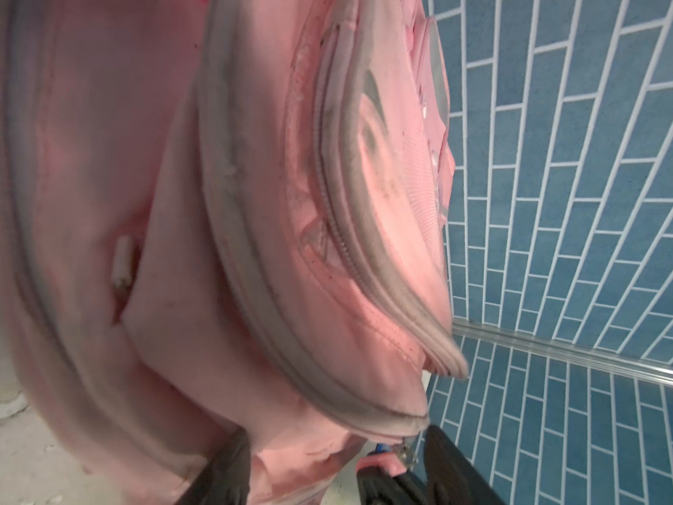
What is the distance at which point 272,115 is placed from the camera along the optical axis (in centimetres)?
8.4

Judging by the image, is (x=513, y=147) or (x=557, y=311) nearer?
(x=513, y=147)

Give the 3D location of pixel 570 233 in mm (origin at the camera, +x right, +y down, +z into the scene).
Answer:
(433, -30, 526)

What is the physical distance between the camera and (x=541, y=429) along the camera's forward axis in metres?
0.636

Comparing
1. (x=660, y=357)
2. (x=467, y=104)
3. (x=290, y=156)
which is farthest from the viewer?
(x=660, y=357)

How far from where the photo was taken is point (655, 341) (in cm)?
59.2

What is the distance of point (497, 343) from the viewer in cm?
79.9

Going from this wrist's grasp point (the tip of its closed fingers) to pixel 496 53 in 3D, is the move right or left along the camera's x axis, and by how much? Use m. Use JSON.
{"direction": "right", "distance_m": 0.222}

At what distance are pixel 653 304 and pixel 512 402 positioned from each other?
1.128 ft

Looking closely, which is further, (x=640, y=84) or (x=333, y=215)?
(x=640, y=84)

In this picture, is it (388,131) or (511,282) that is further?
(511,282)

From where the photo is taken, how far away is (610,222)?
1.572 feet

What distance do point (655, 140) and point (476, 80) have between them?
0.243m

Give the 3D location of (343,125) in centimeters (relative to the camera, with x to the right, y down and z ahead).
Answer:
(0.2, -3.6, 9.0)

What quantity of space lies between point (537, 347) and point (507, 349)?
0.070 metres

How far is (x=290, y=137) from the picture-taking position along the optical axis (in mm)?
88

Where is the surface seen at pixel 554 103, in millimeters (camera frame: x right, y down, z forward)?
(308, -194, 416)

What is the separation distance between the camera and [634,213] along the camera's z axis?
45.7 cm

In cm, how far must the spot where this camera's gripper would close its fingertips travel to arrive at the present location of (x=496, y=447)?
76.7

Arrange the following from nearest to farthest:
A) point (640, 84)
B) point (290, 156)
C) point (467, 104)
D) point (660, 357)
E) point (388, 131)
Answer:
point (290, 156), point (388, 131), point (640, 84), point (467, 104), point (660, 357)

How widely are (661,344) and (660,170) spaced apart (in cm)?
41.7

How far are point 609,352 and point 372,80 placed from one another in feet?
2.986

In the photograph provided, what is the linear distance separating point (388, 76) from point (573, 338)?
86.5 centimetres

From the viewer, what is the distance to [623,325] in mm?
604

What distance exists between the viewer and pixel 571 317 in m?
0.653

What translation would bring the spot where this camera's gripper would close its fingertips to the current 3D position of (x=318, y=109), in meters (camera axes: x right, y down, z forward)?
(-0.005, -0.099, 0.001)

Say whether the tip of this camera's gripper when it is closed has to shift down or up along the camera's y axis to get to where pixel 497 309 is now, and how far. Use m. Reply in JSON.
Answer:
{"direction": "down", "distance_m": 0.087}
